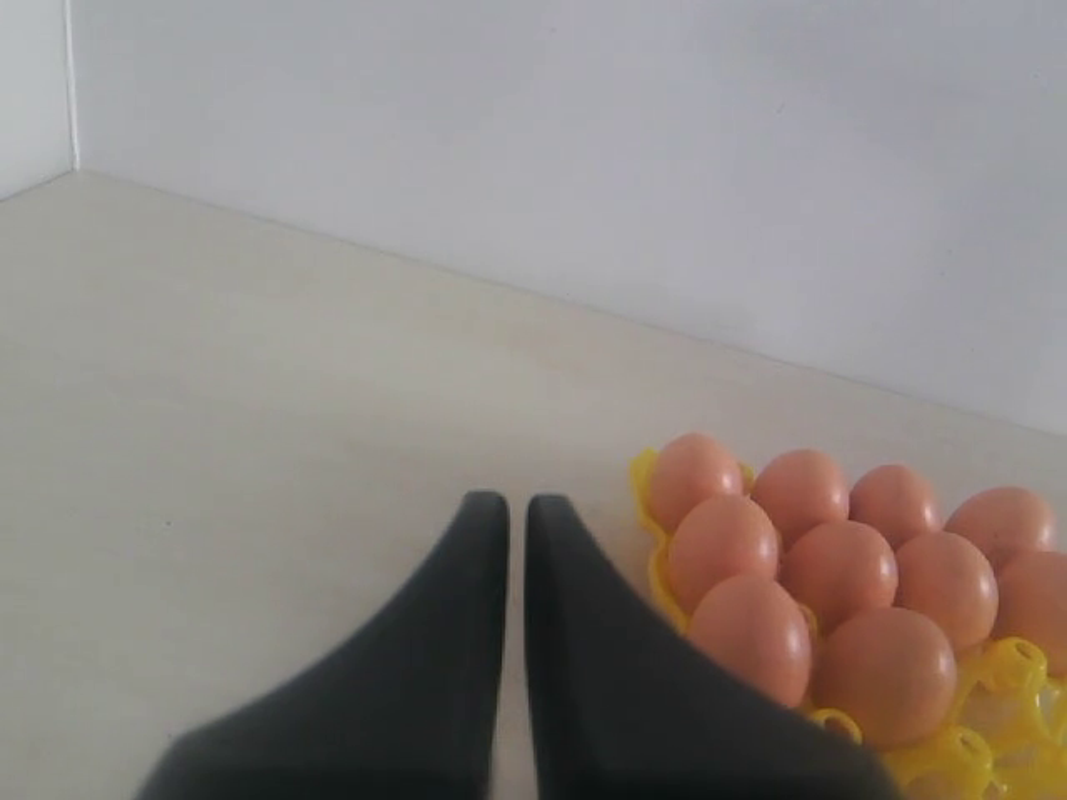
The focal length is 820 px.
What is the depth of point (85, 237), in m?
0.577
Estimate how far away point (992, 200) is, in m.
0.544
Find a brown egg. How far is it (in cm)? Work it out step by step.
Pixel: (887, 665)
Endpoints: (855, 719), (931, 620)
Span in pixels = sqrt((931 - 855)**2 + (719 - 620)**2) = 125 px
Actual span ~ 4.8 cm
Depth = focal length * actual span / span in pixels = 820 * 4.8 / 125 = 31.5 cm
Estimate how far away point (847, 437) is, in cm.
54.9
